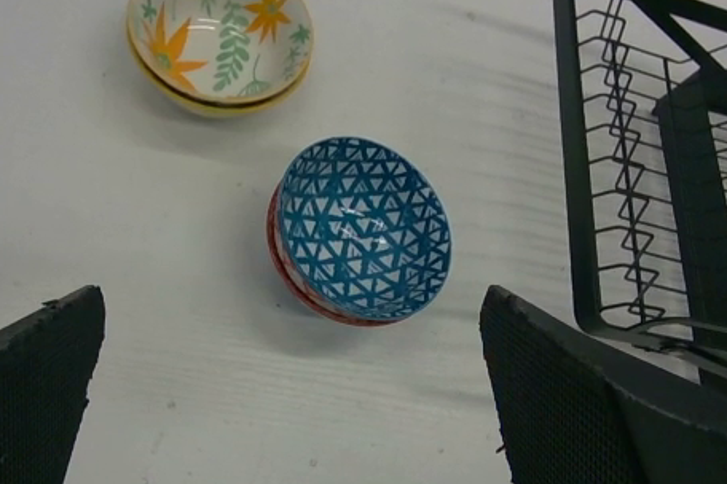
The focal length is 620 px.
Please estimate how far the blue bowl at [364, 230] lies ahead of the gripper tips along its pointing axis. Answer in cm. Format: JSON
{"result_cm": 19.9}
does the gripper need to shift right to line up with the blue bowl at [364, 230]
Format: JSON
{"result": true}
